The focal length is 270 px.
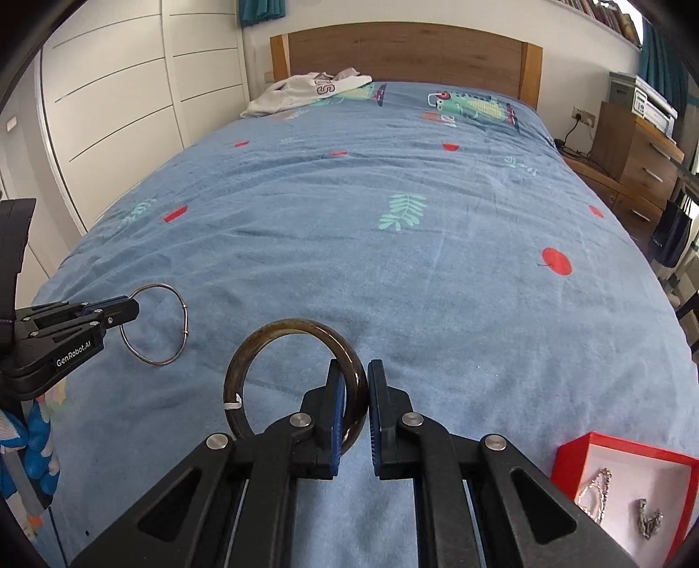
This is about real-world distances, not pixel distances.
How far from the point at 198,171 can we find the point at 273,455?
0.645 meters

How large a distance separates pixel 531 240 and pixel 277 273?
29.9cm

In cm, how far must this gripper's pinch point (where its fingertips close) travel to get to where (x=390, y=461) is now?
6.6

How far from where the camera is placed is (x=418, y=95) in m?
0.868

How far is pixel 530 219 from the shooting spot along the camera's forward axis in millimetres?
315

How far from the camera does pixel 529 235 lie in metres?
0.288

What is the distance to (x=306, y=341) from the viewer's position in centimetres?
19.7

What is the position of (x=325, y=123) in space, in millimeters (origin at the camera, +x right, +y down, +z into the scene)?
(-91, -517, 676)

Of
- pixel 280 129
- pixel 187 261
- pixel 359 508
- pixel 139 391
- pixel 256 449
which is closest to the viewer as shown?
pixel 256 449

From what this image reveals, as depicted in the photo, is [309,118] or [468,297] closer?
[468,297]

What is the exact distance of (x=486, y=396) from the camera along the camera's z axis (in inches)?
6.37

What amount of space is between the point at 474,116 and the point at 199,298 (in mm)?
1080

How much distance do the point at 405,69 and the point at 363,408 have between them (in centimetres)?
159.8

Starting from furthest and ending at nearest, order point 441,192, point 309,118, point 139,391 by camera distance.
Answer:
1. point 309,118
2. point 441,192
3. point 139,391

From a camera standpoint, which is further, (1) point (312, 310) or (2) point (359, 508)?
(1) point (312, 310)

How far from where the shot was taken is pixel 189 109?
0.982m

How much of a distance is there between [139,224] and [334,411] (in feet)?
1.613

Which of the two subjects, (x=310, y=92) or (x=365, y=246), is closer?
(x=365, y=246)

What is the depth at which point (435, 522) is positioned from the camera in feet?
0.127

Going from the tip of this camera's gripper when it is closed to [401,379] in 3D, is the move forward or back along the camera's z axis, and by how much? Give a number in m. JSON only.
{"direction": "forward", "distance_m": 0.045}

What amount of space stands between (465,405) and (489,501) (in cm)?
12.3

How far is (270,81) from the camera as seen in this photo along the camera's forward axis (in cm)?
130.8

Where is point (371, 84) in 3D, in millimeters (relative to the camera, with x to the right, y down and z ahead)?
(70, -981, 951)

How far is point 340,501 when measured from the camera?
11.9 cm

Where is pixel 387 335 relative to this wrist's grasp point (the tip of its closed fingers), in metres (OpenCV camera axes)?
(0.023, -0.009, 0.069)

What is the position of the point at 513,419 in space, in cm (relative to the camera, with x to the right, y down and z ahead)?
(10.8, 8.3, 14.9)

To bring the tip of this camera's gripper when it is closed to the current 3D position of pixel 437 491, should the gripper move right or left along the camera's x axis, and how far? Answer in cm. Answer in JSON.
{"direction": "right", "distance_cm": 1.7}
